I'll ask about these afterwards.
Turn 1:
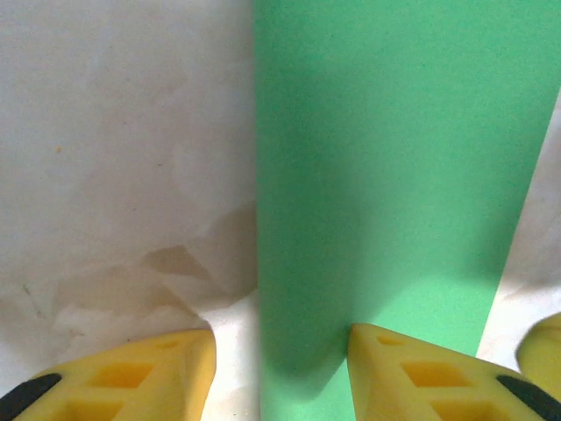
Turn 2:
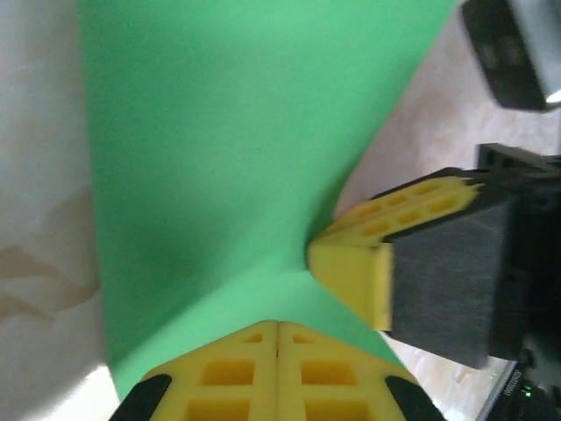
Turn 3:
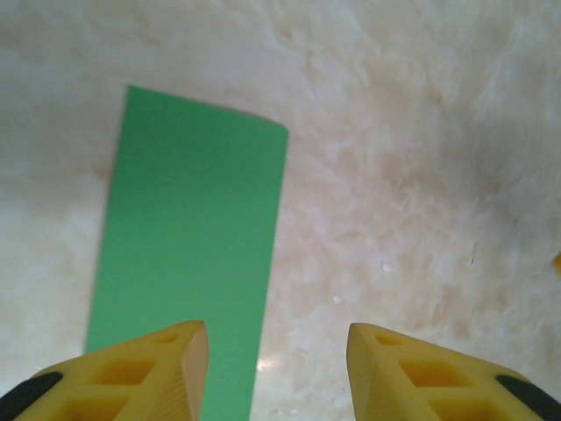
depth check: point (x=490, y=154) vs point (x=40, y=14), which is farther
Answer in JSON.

{"value": "point (x=490, y=154)"}

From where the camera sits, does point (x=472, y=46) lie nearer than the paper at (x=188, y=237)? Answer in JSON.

{"value": false}

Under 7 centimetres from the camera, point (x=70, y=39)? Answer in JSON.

{"value": false}

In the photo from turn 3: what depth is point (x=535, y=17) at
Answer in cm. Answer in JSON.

{"value_cm": 37.0}

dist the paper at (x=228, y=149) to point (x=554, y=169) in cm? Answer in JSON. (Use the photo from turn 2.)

{"value_cm": 10.5}

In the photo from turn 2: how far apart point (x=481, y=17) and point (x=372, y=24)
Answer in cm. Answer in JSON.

{"value_cm": 5.0}

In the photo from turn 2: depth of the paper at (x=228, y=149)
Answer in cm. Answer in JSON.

{"value_cm": 11.1}

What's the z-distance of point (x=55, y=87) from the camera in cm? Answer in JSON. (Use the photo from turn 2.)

{"value_cm": 7.9}

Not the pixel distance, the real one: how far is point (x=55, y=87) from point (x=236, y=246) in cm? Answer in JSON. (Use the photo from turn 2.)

{"value_cm": 6.7}

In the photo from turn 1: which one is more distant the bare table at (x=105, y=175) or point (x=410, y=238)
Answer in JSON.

{"value": "point (x=410, y=238)"}

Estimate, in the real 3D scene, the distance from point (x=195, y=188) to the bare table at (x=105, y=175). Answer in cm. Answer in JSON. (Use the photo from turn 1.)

{"value_cm": 1.7}

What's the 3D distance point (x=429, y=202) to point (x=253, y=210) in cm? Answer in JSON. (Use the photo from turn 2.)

{"value_cm": 6.1}

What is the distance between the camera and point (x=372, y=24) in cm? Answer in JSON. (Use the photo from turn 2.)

{"value_cm": 15.3}

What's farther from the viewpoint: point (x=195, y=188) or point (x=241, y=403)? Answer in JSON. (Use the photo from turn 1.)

{"value": "point (x=241, y=403)"}

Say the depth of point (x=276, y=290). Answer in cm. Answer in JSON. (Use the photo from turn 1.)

{"value_cm": 8.8}

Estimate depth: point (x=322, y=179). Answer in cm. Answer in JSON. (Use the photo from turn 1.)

{"value_cm": 7.9}

